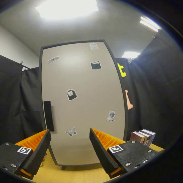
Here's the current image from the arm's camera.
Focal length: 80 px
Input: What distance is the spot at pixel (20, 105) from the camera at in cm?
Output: 86.2
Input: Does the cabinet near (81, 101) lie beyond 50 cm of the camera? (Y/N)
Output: N
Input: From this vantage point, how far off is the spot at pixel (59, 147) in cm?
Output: 27.5
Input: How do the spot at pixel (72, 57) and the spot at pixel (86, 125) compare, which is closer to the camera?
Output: spot at pixel (86, 125)
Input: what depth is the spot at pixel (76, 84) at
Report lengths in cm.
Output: 33.8
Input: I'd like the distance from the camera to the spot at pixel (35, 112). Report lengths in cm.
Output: 89.3
